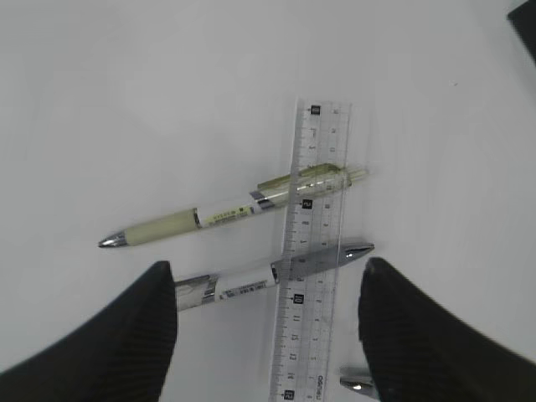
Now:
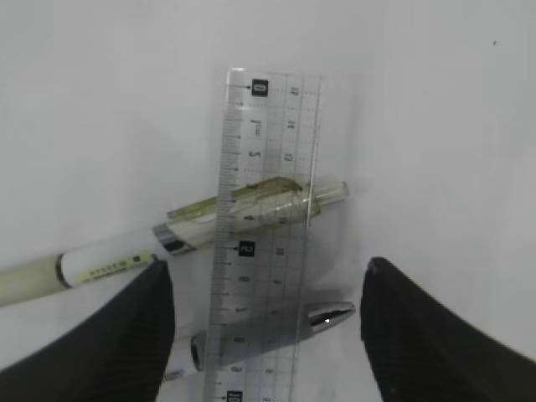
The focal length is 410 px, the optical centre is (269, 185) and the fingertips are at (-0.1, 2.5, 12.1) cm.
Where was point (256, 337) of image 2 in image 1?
[312, 259]
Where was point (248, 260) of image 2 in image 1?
[308, 211]
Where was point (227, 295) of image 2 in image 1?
[295, 232]
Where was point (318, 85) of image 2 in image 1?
[349, 108]
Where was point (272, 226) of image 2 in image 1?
[322, 191]
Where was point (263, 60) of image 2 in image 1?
[317, 94]
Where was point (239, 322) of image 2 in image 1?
[302, 249]
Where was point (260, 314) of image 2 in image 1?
[315, 245]
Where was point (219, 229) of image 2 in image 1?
[291, 192]
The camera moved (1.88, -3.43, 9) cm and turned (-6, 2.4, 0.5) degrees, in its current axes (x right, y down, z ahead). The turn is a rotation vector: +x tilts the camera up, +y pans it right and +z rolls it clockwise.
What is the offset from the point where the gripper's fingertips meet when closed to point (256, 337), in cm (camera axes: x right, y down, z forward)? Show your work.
In image 1: (312, 259)
Lens distortion: small
Corrected for the turn = (312, 259) rotated by (6, -2.4, -0.5) degrees = (295, 215)
Disparity in y = 215 - 337 = -122 px
Pixels from centre = 215 - 185 = 30 px
Depth = (focal length × move down - pixels from centre × move ahead) / disparity = (410 × (-3.43) - 30 × 9) / (-122) = (-1406.3 - 270) / (-122) = -1676.3 / (-122) = 13.7 cm
Right of the camera = (x - centre x) × depth / focal length = (256 - 269) × 13.7 / 410 = -0.4 cm
Down from the camera = (y - centre y) × depth / focal length = (337 - 185) × 13.7 / 410 = 5.1 cm
From the fingertips = (right, down, depth) - fingertips = (-0.4, 5.1, 13.7) - (-0.1, 2.5, 12.1) = (-0.3, 2.6, 1.6) cm
Between the fingers? no
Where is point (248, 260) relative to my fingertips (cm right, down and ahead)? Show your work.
In image 1: (308, 211)
Lens distortion: small
Corrected for the turn = (308, 211) rotated by (6, -2.4, -0.5) degrees = (291, 168)
Disparity in y = 168 - 260 = -92 px
Pixels from centre = 168 - 185 = -17 px
Depth = (focal length × move down - pixels from centre × move ahead) / disparity = (410 × (-3.43) - (-17) × 9) / (-92) = (-1406.3 - (-153)) / (-92) = -1253.3 / (-92) = 13.6 cm
Right of the camera = (x - centre x) × depth / focal length = (248 - 269) × 13.6 / 410 = -0.7 cm
Down from the camera = (y - centre y) × depth / focal length = (260 - 185) × 13.6 / 410 = 2.5 cm
From the fingertips = (right, down, depth) - fingertips = (-0.7, 2.5, 13.6) - (-0.1, 2.5, 12.1) = (-0.6, 0.0, 1.5) cm
Between the fingers? maybe
